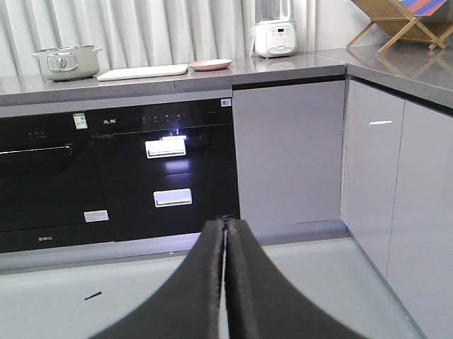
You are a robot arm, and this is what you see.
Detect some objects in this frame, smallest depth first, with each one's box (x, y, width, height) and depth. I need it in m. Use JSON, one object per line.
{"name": "silver cooking pot", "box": [32, 45, 70, 36], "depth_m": 1.503}
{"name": "pink bowl", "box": [189, 59, 43, 12], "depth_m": 1.525}
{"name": "black oven", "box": [0, 98, 239, 154], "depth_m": 1.525}
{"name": "white cutting board", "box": [96, 64, 92, 17], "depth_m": 1.550}
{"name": "white rice cooker", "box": [255, 0, 42, 58], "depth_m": 1.732}

